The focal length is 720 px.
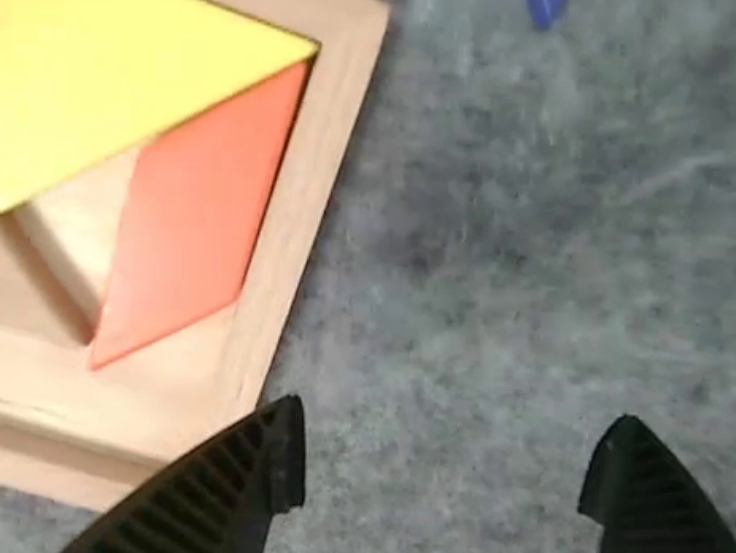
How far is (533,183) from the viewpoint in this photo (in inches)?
5.88

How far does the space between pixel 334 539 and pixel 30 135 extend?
0.371 ft

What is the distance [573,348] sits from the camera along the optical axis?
0.16m

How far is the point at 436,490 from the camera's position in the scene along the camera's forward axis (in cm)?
17.1

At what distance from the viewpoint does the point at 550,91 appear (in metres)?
0.14

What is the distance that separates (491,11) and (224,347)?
3.36 inches

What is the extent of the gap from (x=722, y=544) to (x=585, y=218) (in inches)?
2.96

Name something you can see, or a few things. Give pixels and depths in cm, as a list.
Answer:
- small pale wooden triangle (78, 235): 14.7 cm

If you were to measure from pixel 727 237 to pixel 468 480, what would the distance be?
0.08m

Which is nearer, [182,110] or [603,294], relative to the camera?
[182,110]

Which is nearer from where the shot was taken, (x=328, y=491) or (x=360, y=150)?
(x=360, y=150)

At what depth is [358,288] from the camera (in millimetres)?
156

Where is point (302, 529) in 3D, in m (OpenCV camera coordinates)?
(-0.016, 0.061, 0.173)

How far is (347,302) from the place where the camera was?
0.16m

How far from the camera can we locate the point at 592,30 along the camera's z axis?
141 mm

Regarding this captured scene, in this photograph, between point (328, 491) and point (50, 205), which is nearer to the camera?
point (50, 205)

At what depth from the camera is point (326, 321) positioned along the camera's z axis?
0.518 feet

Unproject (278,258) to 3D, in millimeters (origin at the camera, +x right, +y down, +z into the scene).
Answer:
(-18, -4, 144)
